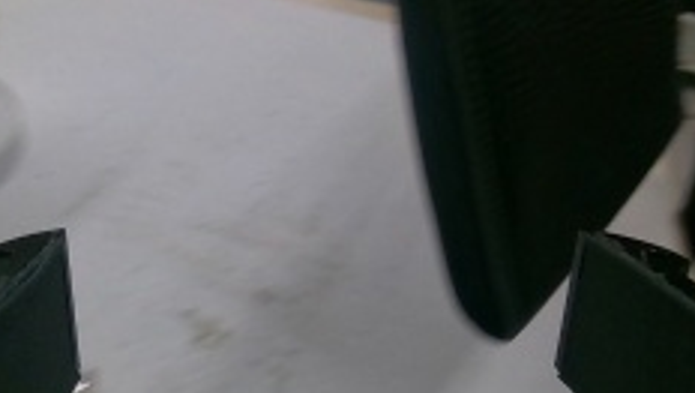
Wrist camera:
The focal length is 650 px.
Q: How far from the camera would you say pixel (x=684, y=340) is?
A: 8.3 cm from the camera.
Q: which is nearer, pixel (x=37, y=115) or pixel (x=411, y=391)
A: Looks like pixel (x=411, y=391).
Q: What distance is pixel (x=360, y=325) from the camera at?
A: Roughly 24.4 cm from the viewpoint.
